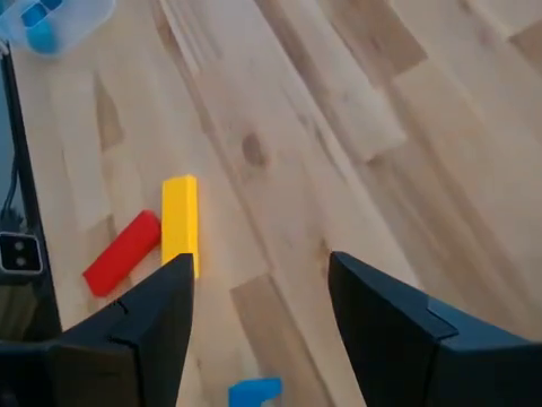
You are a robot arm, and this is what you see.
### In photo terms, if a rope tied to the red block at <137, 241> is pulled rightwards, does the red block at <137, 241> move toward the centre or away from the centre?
toward the centre

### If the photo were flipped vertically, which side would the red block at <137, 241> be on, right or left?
left

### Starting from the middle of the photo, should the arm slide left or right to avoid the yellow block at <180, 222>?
right

